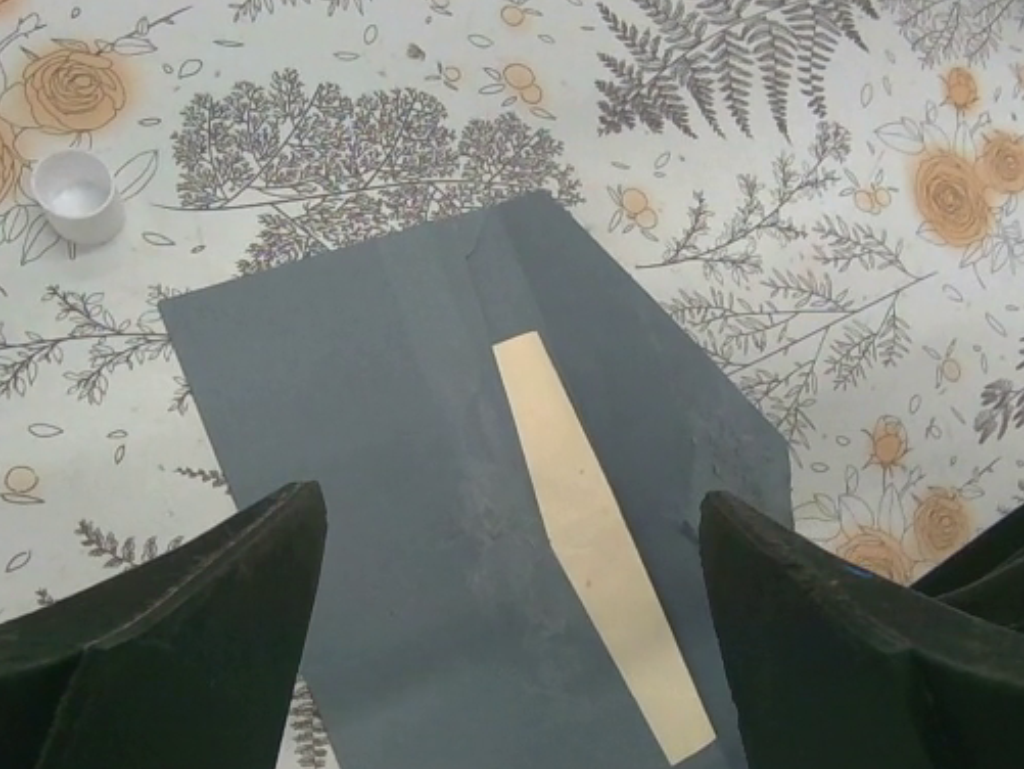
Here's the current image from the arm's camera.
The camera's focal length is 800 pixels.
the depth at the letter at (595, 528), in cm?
25.9
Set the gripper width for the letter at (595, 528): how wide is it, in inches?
1.0
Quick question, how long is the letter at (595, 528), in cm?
14.5
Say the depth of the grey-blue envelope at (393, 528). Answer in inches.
9.4
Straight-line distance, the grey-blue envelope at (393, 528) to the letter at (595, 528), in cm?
6.5
